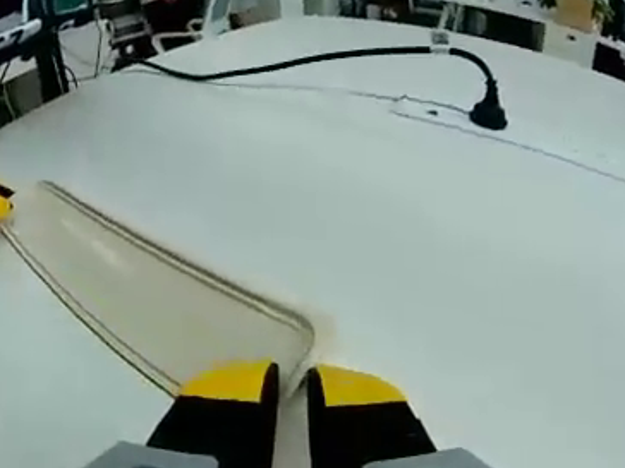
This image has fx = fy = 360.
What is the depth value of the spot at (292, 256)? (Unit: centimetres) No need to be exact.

About 17 centimetres from the camera.

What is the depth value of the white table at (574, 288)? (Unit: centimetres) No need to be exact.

About 15 centimetres from the camera.

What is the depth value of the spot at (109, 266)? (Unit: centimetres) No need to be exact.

About 16 centimetres from the camera.

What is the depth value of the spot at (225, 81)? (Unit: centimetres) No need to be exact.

About 38 centimetres from the camera.

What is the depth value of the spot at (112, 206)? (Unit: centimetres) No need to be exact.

About 20 centimetres from the camera.

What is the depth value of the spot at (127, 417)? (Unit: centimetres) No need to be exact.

About 11 centimetres from the camera.

